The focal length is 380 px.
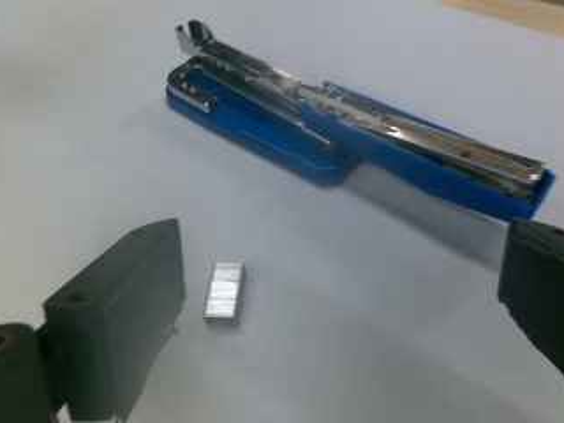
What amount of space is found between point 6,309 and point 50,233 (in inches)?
1.52

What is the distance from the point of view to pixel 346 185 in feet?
0.63

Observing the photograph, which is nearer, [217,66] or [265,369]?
[265,369]

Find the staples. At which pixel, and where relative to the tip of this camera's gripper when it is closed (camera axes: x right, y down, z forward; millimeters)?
(226, 291), offset (-39, 26, 45)

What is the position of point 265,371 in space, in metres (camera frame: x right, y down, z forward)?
(-0.006, 0.058, 0.141)

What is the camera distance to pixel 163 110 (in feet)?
0.80

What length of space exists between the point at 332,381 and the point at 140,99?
0.21 meters

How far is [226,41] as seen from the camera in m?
0.29

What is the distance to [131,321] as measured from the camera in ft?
0.23

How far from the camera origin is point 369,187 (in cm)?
18.9

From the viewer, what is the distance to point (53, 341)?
0.208 ft

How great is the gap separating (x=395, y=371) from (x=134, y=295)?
0.10 metres

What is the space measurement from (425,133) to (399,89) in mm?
90

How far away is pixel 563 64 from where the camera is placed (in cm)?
23.7

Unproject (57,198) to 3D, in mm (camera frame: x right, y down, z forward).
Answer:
(-116, -7, 206)

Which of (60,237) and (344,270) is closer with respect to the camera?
(344,270)

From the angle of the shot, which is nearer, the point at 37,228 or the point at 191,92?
the point at 37,228

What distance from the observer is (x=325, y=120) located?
0.18 meters

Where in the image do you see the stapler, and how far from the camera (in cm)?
(349, 133), 17.3 cm
